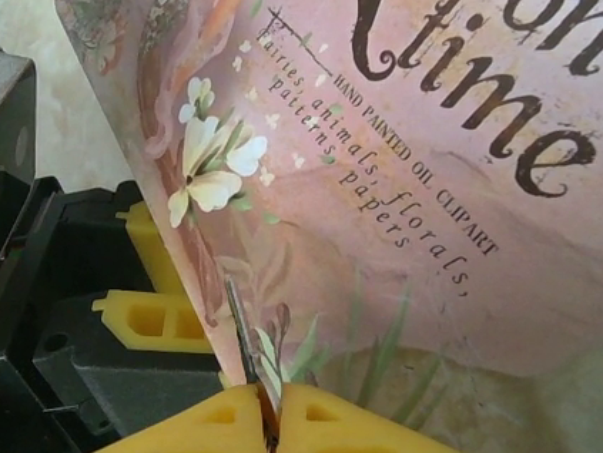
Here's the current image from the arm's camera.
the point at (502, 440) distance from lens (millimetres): 78
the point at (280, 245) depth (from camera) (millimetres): 109
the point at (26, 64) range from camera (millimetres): 131
